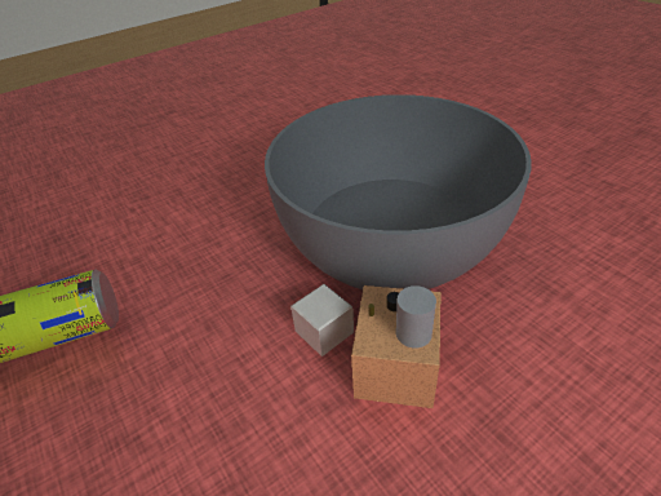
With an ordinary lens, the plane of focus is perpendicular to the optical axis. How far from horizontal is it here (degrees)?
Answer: 48
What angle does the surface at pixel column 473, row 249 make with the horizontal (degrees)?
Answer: 81
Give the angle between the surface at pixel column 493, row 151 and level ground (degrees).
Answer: 83
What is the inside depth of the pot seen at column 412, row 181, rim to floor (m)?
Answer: 0.09
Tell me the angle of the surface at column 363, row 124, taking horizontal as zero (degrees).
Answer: 83
